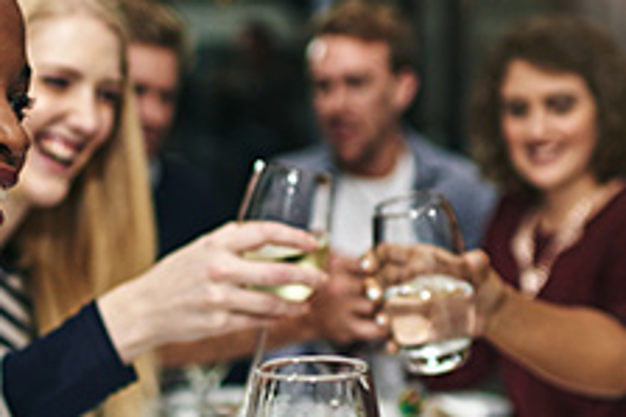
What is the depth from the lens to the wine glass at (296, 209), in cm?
171.7
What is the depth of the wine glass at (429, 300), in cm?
174.6
